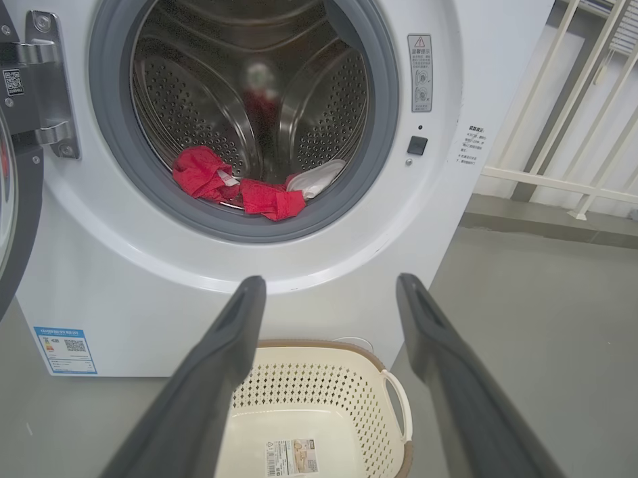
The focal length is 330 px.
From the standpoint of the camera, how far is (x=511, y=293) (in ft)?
3.332

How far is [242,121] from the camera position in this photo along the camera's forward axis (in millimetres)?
670

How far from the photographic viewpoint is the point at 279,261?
50.2 centimetres

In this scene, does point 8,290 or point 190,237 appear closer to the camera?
point 8,290

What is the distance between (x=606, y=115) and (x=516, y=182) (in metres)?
0.417

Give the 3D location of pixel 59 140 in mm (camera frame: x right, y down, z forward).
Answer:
(-280, -106, 354)

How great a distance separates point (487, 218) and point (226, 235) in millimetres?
1230

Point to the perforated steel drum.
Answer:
[187,103]

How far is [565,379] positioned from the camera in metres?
0.756

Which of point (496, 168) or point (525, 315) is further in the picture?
point (496, 168)

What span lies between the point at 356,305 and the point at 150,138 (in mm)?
393

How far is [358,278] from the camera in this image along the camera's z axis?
0.519 metres

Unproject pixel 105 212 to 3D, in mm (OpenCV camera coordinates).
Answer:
(-273, -33, 426)

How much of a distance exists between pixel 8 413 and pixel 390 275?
0.631 meters

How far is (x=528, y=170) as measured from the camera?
1451 millimetres

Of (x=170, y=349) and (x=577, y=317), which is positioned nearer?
(x=170, y=349)

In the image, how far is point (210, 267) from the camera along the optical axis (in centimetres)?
49.0

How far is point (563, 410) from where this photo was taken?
0.682 meters
